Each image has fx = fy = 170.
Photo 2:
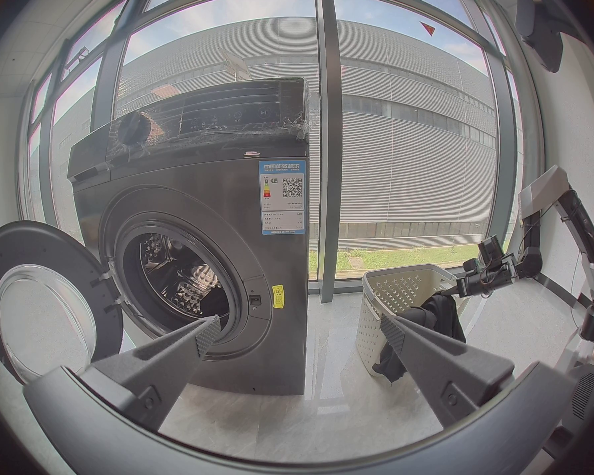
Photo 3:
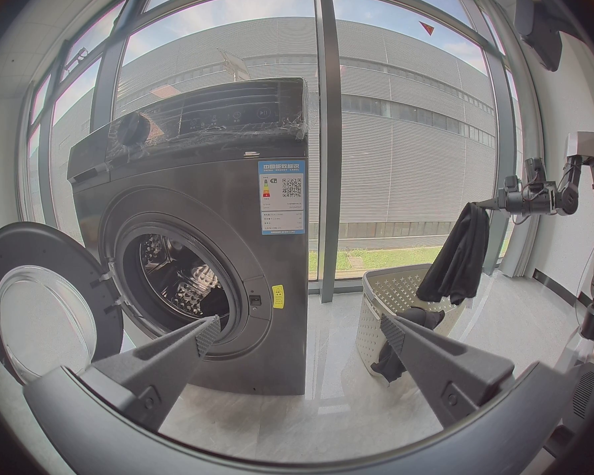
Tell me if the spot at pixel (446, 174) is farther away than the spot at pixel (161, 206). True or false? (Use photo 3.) true
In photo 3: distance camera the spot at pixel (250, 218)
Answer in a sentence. The spot at pixel (250, 218) sits about 10.0 inches away.
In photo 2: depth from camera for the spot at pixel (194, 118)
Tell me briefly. 7.6 inches, roughly.
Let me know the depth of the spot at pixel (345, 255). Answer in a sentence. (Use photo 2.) The camera is 40.4 inches from the spot at pixel (345, 255).
